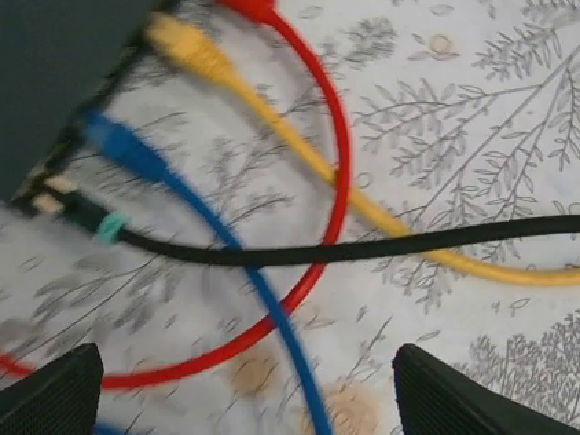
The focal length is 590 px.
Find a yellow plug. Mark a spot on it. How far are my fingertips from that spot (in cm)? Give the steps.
Where the fingertips would meet: pixel (249, 351), depth ≈ 14.9 cm
Yellow plug: pixel (176, 39), depth ≈ 21.1 cm
Ahead = object depth - fingertip depth = 21.1 - 14.9 = 6.2 cm
Right of the fingertips ≈ -2.7 cm
Down from the fingertips ≈ -10.3 cm
Straight-line distance = √(ahead² + right² + down²) = √(6.2² + (-2.7)² + (-10.3)²) = 12.3 cm
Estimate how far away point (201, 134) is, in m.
0.229
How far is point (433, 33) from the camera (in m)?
0.231
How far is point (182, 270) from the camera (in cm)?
22.6
